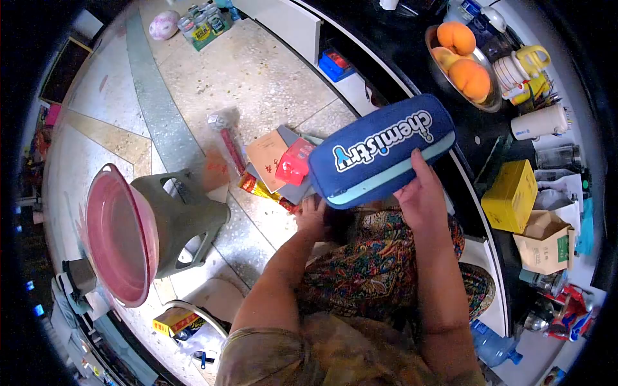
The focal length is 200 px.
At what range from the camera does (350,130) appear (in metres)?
0.257

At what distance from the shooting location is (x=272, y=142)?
0.629 metres

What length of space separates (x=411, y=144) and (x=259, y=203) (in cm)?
57.0

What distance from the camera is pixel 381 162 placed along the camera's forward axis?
0.818ft

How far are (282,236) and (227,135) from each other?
0.419 metres

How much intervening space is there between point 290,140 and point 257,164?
137mm

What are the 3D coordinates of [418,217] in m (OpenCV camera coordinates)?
(0.136, 0.023, 0.248)

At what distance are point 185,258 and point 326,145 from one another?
778 mm

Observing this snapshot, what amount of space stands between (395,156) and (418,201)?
0.068 metres

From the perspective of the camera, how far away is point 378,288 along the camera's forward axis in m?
0.282

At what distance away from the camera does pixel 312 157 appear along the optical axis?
10.57 inches

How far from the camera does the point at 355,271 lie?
1.049 ft

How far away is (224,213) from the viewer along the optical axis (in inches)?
26.65

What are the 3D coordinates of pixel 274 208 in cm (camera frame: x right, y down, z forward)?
(-15.9, 2.7, 69.2)

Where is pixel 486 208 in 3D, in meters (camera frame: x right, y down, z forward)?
(0.360, 0.018, 0.313)

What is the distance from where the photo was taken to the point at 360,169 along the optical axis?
25.5 cm

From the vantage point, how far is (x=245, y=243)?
69.5cm

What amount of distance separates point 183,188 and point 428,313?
865 mm
